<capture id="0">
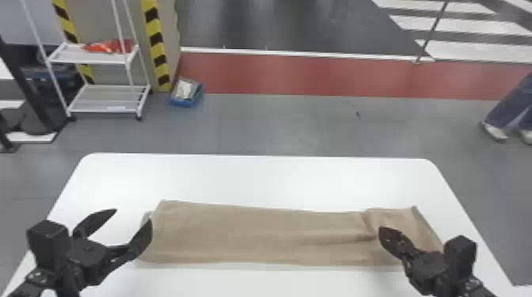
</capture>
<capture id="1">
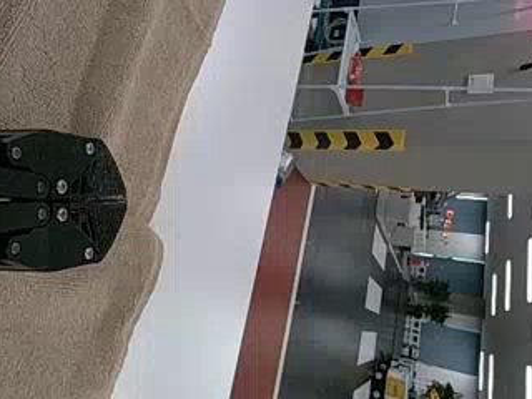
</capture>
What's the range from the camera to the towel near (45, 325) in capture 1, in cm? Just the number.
22
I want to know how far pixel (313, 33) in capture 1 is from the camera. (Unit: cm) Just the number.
270
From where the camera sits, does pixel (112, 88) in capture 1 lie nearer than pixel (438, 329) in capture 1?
yep
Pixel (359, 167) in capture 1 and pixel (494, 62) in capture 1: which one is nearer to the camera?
pixel (494, 62) in capture 1
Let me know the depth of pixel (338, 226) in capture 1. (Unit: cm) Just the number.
424
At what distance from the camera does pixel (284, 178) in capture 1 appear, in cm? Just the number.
231
